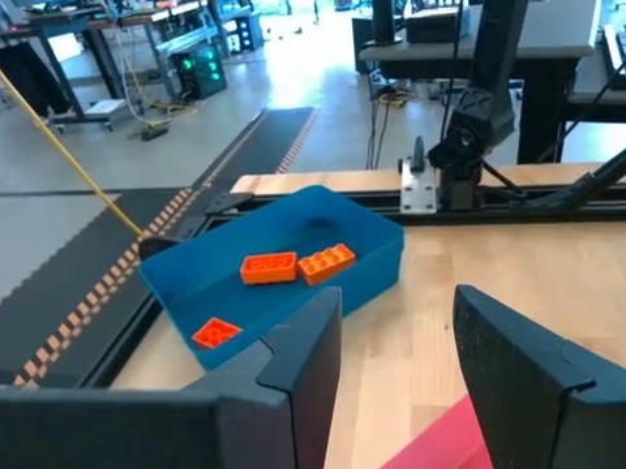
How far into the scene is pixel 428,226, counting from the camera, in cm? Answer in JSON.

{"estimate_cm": 57.7}

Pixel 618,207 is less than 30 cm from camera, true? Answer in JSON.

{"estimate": false}

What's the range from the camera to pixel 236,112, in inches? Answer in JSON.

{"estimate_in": 157.3}

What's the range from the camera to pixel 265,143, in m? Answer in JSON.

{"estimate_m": 3.240}

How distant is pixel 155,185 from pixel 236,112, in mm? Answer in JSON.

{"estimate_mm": 1376}

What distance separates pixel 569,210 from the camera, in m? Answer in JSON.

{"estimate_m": 0.526}

